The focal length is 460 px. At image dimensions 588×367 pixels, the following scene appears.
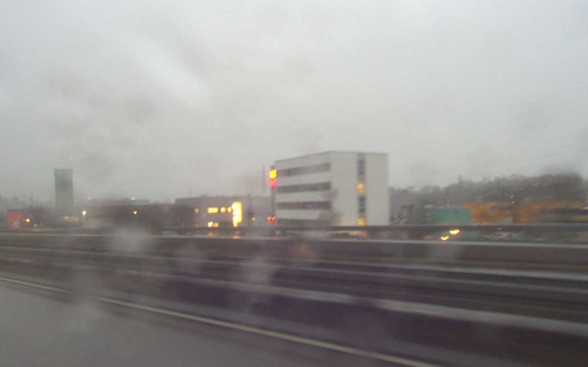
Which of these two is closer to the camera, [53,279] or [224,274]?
[224,274]

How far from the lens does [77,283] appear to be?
10.6 meters

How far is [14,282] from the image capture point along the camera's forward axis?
11925 mm

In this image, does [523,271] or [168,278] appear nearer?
[523,271]

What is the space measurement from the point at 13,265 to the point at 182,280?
31.0ft

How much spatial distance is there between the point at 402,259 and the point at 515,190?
39.9 metres

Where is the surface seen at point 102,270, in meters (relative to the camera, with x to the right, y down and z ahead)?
(-5.05, 2.24, 12.04)

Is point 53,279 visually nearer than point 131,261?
No

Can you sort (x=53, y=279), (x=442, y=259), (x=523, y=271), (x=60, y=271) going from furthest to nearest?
(x=60, y=271) → (x=53, y=279) → (x=442, y=259) → (x=523, y=271)

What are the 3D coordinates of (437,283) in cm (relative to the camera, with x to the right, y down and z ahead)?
(171, 116, 553)

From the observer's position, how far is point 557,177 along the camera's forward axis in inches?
1822

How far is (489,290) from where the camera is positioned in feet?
16.7

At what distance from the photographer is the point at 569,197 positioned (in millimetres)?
46839

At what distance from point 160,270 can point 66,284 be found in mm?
3419

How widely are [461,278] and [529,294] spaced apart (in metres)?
1.21

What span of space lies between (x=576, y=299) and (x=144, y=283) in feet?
27.3

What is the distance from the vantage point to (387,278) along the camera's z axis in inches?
230

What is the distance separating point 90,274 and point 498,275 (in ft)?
32.6

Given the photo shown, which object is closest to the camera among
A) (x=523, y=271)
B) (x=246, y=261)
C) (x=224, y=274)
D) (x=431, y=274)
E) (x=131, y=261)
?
(x=523, y=271)

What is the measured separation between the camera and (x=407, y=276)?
6.08 metres

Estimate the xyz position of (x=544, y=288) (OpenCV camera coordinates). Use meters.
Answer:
(2.59, 1.06, 4.80)

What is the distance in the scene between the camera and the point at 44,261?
12.7 metres

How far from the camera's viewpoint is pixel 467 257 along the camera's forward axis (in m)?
5.48
